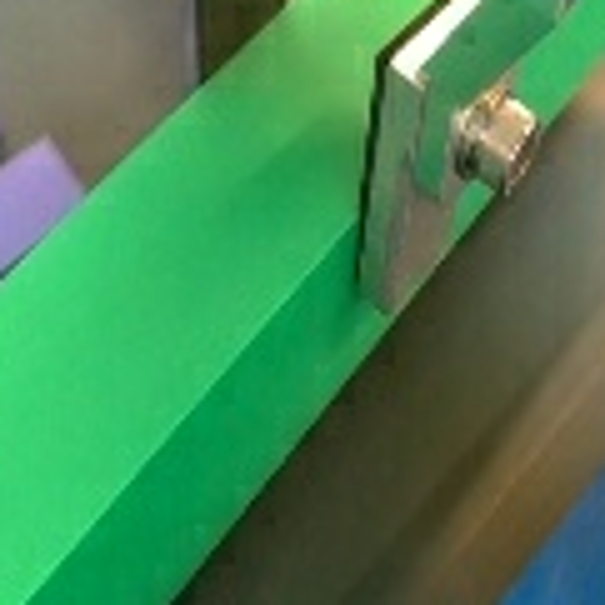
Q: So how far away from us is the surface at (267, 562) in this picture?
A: Its depth is about 6.0 inches.
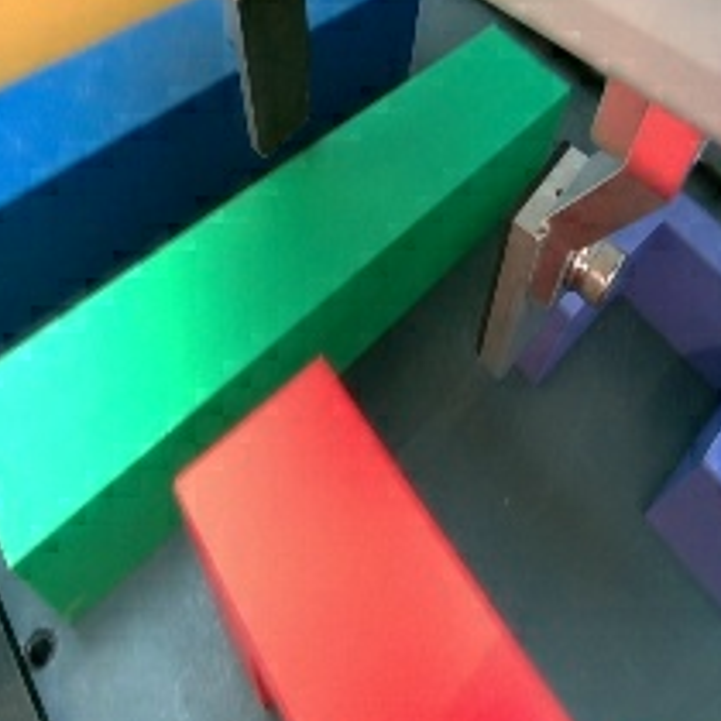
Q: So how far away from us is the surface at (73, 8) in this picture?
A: Its depth is about 8.0 inches.
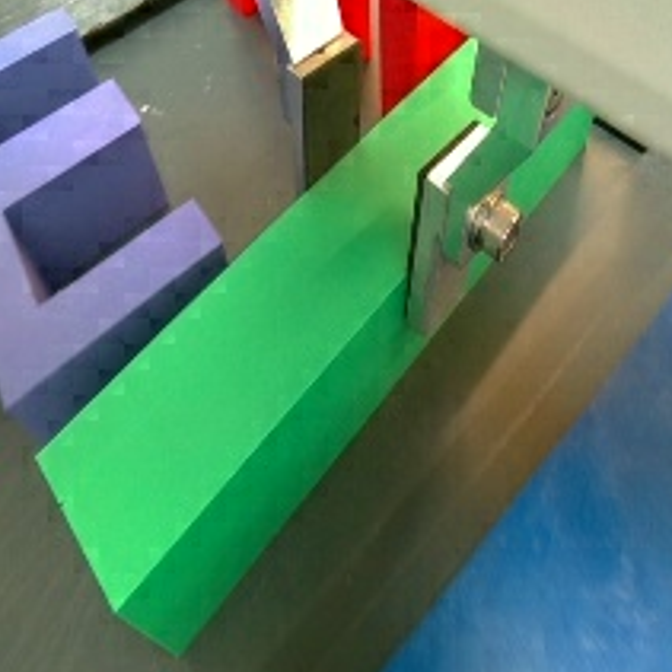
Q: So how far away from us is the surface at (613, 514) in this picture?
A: Its depth is about 3.7 inches.
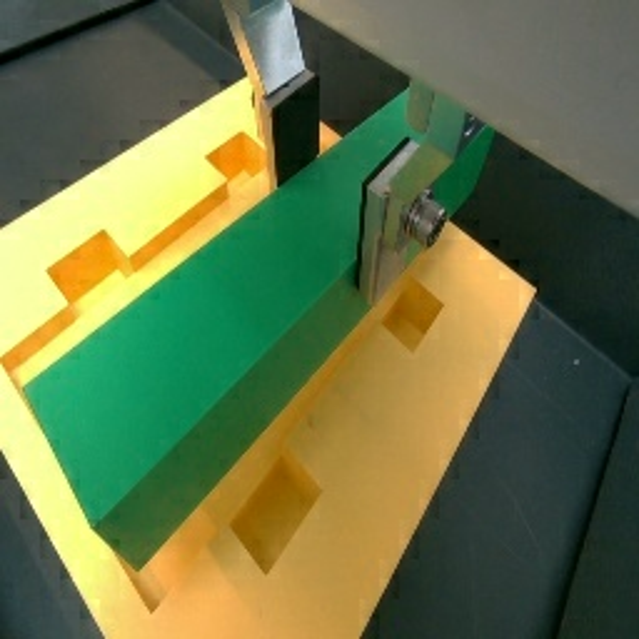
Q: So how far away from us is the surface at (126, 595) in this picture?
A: Its depth is about 5.4 inches.
